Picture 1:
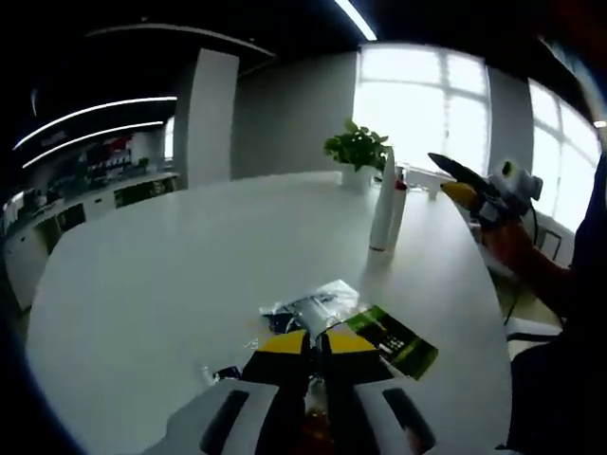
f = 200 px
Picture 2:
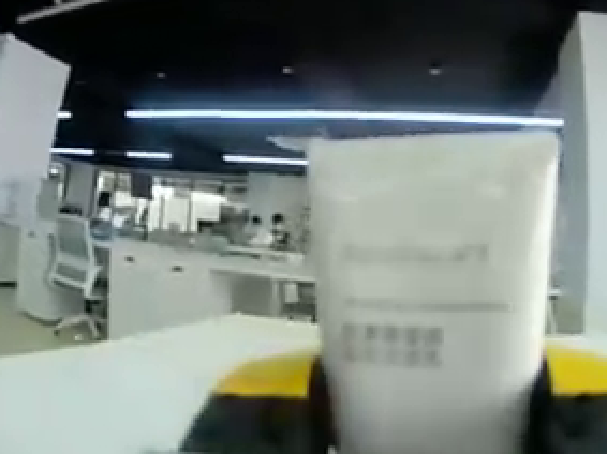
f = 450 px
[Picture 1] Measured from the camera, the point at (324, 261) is 31.4 cm away.
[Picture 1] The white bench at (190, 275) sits 24.7 cm from the camera.
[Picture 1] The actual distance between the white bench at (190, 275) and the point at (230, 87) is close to 326.5 cm.
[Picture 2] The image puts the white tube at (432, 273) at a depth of 9.3 cm.
